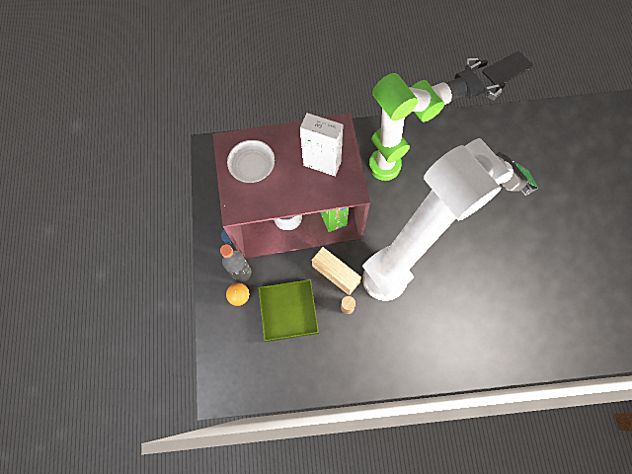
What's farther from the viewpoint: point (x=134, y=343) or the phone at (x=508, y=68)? Point (x=134, y=343) is deeper.
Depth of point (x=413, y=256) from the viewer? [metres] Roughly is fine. Estimated at 1.1 meters.
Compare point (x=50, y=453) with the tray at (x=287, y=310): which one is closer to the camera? The tray at (x=287, y=310), it seems.
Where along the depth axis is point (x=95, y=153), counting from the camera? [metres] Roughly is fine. Close to 2.5 meters.
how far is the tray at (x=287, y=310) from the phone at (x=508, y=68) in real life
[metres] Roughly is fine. ~0.9 meters
